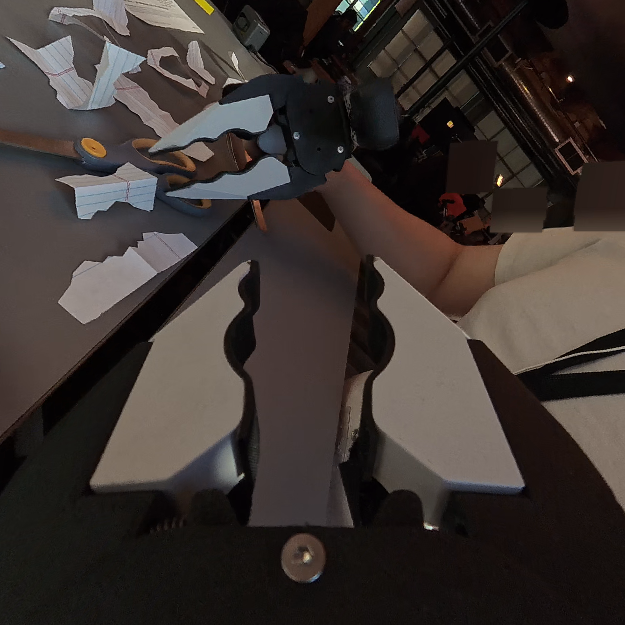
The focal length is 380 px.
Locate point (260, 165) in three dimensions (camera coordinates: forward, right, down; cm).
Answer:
(30.6, -4.2, -12.4)

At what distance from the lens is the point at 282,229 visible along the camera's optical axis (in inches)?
17.38

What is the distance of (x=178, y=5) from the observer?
0.644 meters

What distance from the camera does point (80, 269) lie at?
0.734 ft

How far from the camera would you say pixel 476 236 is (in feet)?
14.672

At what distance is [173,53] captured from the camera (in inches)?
18.35

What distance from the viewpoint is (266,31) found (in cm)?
79.8

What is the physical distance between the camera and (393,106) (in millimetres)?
245

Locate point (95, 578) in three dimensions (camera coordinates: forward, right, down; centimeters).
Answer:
(5.1, -2.8, 3.4)

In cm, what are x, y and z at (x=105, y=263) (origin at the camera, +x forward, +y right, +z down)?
(23.8, -13.1, -3.3)

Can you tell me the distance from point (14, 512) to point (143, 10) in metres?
0.682

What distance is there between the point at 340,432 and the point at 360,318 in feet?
0.729

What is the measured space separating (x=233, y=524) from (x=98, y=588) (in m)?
0.018

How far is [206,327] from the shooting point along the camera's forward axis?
9.9 cm

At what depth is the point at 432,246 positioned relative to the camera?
467 mm
